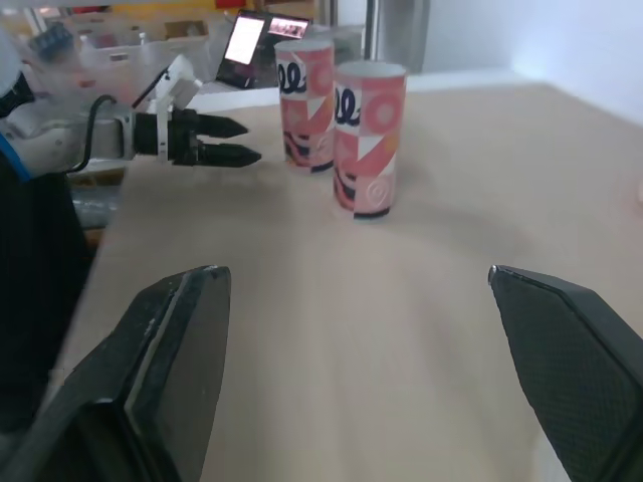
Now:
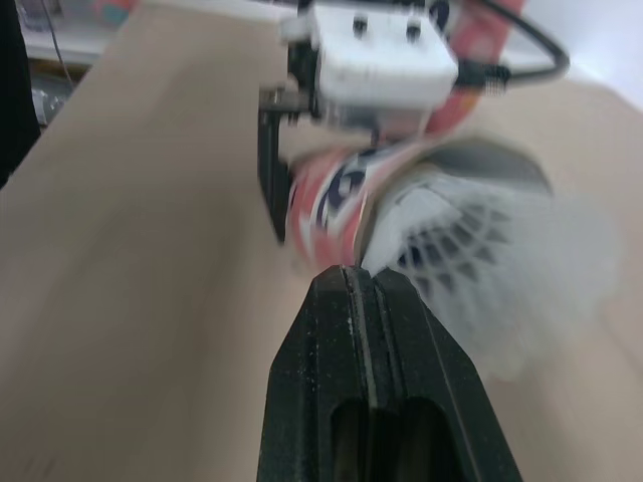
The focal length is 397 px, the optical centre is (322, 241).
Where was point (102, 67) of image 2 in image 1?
[132, 180]
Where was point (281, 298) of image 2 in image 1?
[282, 308]
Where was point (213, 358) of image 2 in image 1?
[242, 352]
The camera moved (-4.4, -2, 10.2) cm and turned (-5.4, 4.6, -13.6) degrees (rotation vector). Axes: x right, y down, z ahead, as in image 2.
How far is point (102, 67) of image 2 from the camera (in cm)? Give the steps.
Match in image 1: (132, 180)
Lens distortion: small
With the camera's turn undone = (132, 180) rotated by (5.4, -4.6, 13.6) degrees = (112, 88)
Shift in y = 88 − 67 = 21 px
Pixels from centre = 88 − 241 = -153 px
Depth = (focal length × move down − pixels from centre × move ahead) / shift = (397 × (-2) − (-153) × 10.2) / 21 = (-794 − (-1560.6)) / 21 = 766.6 / 21 = 36.5 cm
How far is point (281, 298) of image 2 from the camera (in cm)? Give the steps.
Match in image 1: (282, 308)
Lens distortion: small
With the camera's turn undone = (282, 308) rotated by (5.4, -4.6, 13.6) degrees = (240, 256)
Shift in y = 256 − 298 = -42 px
Pixels from centre = 256 − 241 = 15 px
Depth = (focal length × move down − pixels from centre × move ahead) / shift = (397 × (-2) − 15 × 10.2) / (-42) = (-794 − 153) / (-42) = -947 / (-42) = 22.5 cm
